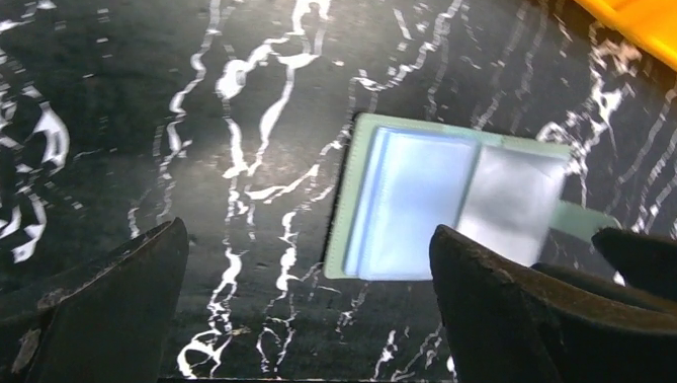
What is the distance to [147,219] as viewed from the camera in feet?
0.73

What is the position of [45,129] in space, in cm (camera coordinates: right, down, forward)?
(-13.6, -2.9, 19.2)

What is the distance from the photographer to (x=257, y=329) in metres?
0.27

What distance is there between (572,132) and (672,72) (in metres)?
0.09

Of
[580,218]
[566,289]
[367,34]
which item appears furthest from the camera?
[580,218]

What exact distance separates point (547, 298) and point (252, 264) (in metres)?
0.20

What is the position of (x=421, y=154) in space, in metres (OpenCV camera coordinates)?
(0.049, -0.022, 0.262)

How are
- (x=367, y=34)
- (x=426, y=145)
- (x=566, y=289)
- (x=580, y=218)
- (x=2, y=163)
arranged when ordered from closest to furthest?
(x=566, y=289), (x=2, y=163), (x=367, y=34), (x=426, y=145), (x=580, y=218)

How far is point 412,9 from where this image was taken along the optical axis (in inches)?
9.34

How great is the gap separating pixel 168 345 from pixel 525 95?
0.27 metres

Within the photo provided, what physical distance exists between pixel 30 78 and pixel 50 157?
0.121ft

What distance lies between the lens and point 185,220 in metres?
0.23

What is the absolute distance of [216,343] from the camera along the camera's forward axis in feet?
0.88

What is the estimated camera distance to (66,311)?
0.08 meters

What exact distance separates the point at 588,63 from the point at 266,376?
29.7 cm

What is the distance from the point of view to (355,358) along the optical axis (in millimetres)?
313

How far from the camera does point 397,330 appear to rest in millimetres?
318

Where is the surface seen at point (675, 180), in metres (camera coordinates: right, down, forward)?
(0.277, -0.009, 0.373)

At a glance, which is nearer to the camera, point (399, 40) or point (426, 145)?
point (399, 40)

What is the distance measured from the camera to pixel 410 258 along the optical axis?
285 millimetres

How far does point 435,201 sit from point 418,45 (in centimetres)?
9.5

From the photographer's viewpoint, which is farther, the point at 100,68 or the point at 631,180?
the point at 631,180
